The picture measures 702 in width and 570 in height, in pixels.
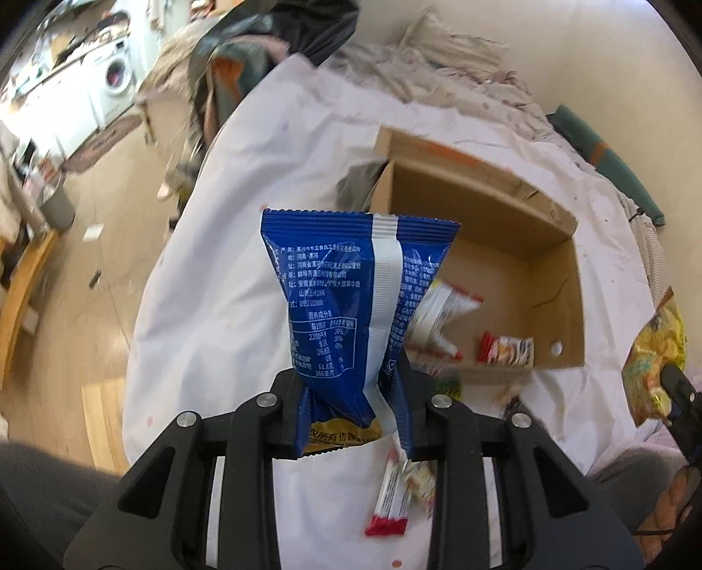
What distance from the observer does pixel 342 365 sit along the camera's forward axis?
0.09 metres

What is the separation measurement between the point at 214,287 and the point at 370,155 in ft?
1.14

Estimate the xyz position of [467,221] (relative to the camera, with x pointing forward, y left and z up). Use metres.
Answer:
(0.313, -0.144, 0.075)

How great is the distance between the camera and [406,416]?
7.4 cm

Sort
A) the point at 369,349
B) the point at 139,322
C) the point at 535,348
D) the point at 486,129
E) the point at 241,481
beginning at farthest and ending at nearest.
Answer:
the point at 486,129, the point at 535,348, the point at 139,322, the point at 369,349, the point at 241,481

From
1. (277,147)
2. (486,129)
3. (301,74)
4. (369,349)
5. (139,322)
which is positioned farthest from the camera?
(486,129)

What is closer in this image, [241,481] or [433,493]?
[241,481]

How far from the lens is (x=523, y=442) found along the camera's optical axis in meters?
0.05

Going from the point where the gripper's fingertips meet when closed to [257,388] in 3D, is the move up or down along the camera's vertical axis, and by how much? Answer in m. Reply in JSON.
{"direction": "down", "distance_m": 0.071}

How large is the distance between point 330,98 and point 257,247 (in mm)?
424

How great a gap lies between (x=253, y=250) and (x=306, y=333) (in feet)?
0.89

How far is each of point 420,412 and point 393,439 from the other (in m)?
0.20

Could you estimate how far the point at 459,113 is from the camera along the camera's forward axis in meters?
0.70

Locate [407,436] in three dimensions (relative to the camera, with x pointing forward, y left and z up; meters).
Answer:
(0.069, -0.016, -0.046)

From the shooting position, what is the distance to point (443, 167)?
1.343 ft

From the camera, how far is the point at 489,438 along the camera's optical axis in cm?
6.3

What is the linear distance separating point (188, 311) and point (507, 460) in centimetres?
32.3

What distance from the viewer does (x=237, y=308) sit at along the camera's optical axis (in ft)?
0.93

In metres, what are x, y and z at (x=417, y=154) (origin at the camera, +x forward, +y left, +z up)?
(0.399, -0.107, 0.207)

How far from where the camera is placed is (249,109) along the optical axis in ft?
1.17

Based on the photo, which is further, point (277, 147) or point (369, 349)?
point (277, 147)

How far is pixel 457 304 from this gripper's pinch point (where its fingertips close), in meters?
0.18

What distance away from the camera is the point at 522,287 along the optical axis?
1.169 ft

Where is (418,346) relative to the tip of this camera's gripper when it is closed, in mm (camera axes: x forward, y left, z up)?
(127, -66, -30)

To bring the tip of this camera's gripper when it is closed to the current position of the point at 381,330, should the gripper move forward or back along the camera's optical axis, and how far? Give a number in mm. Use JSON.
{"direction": "back", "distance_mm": 43}

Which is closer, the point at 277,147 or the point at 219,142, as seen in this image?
the point at 219,142

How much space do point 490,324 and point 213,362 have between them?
0.34 metres
